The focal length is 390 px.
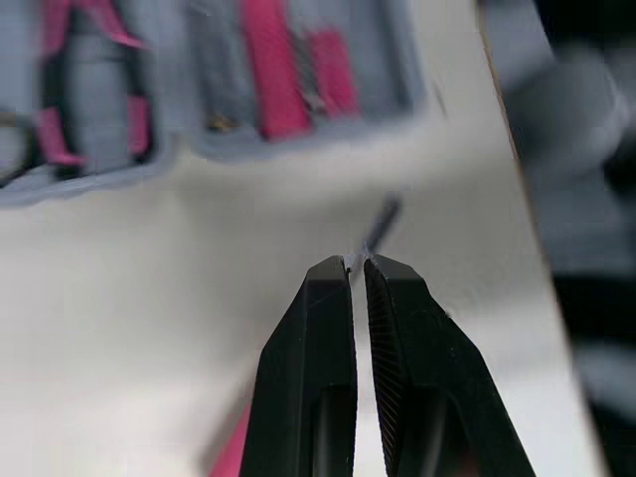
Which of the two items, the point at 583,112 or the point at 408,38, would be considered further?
the point at 583,112

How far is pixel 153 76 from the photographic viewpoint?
0.634ft

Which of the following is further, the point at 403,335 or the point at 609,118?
the point at 609,118

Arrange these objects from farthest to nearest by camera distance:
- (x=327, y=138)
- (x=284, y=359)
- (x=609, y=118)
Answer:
(x=609, y=118)
(x=327, y=138)
(x=284, y=359)

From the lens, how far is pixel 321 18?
0.649 ft

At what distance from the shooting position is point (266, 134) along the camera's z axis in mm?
193

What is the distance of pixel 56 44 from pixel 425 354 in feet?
0.746

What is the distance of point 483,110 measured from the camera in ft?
0.696

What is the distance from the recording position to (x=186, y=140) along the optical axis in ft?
0.616

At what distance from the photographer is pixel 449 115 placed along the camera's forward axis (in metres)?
0.210

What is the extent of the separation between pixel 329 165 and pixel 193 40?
0.092 metres

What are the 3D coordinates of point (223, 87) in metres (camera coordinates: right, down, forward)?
(-0.049, -0.075, 0.197)

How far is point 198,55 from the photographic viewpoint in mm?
196

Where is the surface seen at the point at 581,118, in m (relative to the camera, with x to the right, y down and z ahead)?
(0.189, -0.085, 0.283)

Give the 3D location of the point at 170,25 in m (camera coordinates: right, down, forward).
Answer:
(-0.075, -0.105, 0.195)

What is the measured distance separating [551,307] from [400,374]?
18.0 cm

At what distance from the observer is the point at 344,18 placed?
0.648ft

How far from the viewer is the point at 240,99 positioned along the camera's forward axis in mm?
198

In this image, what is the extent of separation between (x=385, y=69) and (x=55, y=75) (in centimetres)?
16.6

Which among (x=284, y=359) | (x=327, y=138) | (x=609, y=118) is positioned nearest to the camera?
(x=284, y=359)

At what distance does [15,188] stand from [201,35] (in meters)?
0.116

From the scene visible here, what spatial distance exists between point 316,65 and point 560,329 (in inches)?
7.31

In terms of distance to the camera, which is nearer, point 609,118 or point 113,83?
point 113,83
